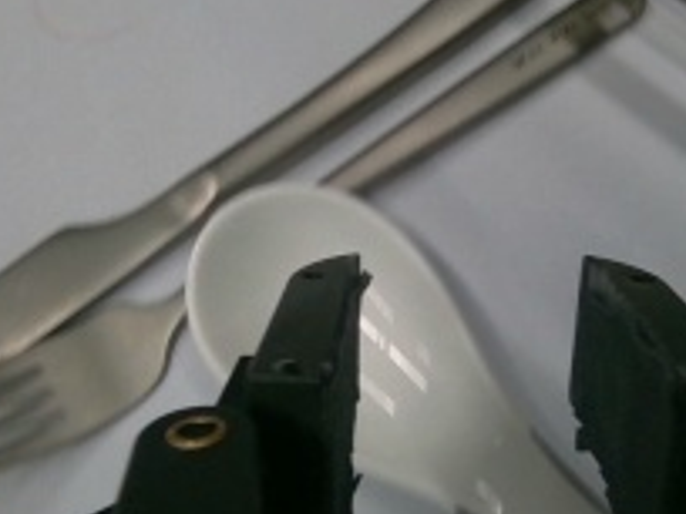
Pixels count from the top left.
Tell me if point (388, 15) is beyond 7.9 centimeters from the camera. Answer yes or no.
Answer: yes
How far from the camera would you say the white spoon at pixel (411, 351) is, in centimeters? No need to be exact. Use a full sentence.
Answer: Seen from the camera, the white spoon at pixel (411, 351) lies at a depth of 14 centimeters.
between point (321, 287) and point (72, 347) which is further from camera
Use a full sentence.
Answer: Depth comparison of point (321, 287) and point (72, 347): the farther is point (72, 347).
